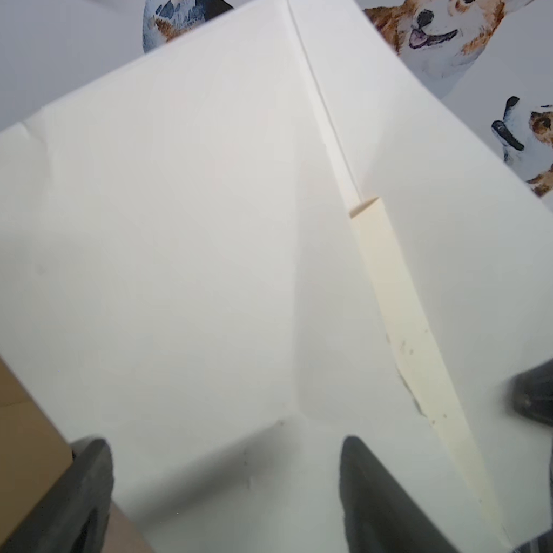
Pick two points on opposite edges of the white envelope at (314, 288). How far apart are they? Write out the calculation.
True size ≈ 14.8 cm
Edge pixels: (111, 446), (490, 152)
Size in the image = √((490 − 111)² + (446 − 152)²) = 480 px
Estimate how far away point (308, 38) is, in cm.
10.8
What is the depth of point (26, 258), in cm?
9.0
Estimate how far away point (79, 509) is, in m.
0.08
